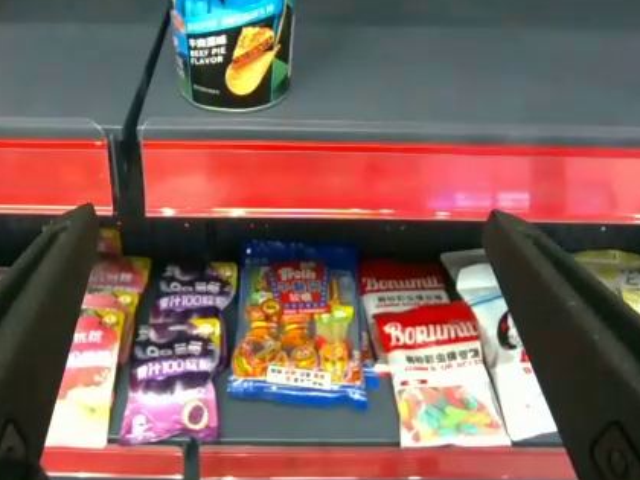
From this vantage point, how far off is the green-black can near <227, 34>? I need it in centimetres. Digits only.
22.9
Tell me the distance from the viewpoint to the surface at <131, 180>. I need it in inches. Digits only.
9.5
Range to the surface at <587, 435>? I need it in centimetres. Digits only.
9.5
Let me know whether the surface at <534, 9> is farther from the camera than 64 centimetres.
no
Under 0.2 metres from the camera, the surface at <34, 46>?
no
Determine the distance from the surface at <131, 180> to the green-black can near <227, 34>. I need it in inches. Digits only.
3.3
